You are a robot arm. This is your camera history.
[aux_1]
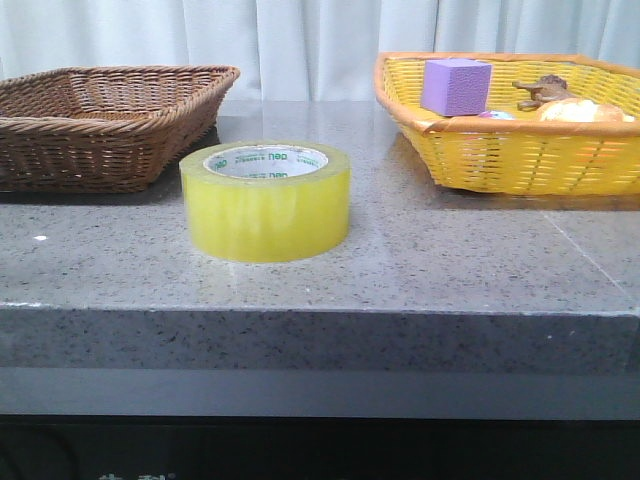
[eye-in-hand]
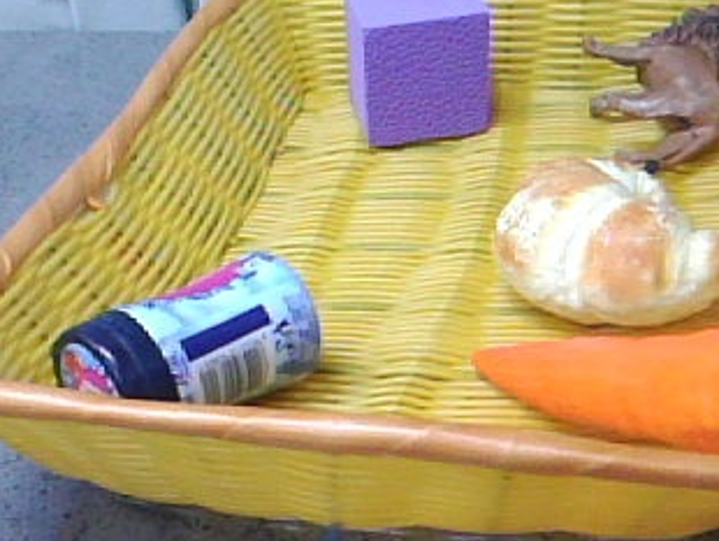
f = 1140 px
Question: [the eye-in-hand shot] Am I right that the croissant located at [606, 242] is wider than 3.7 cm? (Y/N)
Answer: Y.

